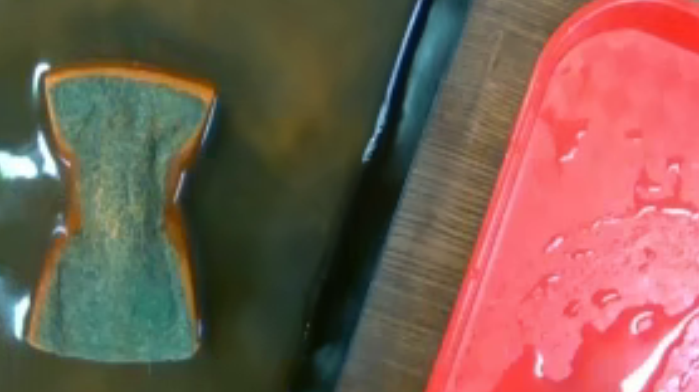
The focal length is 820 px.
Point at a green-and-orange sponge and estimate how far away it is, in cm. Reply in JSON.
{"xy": [121, 214], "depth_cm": 25.8}
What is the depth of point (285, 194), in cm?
29.4
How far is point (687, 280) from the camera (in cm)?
32.4
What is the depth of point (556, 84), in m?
0.315
